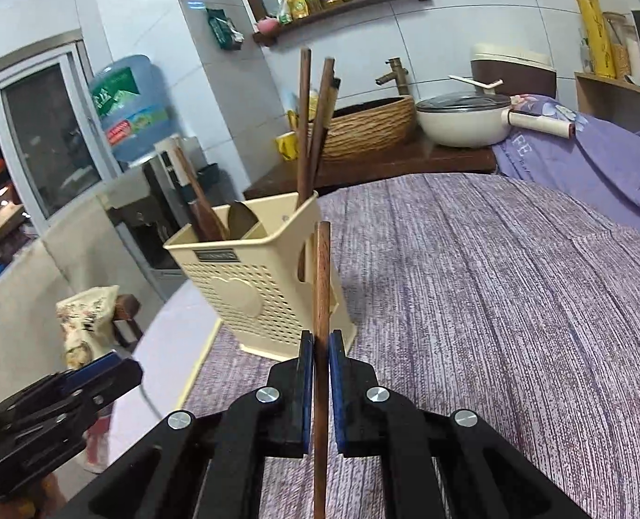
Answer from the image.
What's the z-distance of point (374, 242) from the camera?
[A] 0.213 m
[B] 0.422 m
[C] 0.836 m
[B] 0.422 m

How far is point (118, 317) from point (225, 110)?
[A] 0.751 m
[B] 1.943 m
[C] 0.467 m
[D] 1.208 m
[A] 0.751 m

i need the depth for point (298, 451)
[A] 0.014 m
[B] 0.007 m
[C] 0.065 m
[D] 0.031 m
[C] 0.065 m

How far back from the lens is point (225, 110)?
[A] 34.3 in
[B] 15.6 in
[A] 34.3 in

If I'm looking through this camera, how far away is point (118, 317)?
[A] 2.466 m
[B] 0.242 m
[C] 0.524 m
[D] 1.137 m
[C] 0.524 m

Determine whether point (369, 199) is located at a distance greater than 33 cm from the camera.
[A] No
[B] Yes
[B] Yes

